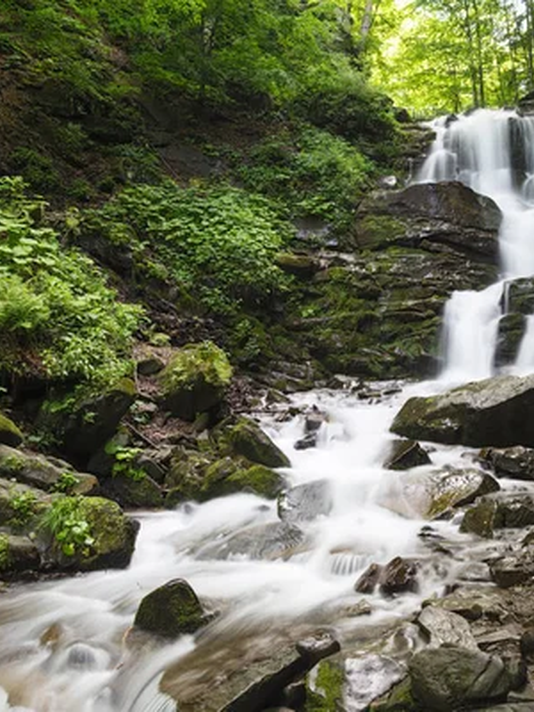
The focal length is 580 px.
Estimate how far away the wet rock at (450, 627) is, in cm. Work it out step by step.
Edge pixels: (417, 625), (471, 628)
Physical span: about 31.6 cm
Span in the image = sqrt((471 - 417)^2 + (628 - 625)^2) = 54 px
Distance = focal length * physical span / span in the image = 580 * 31.6 / 54 = 339.4 cm
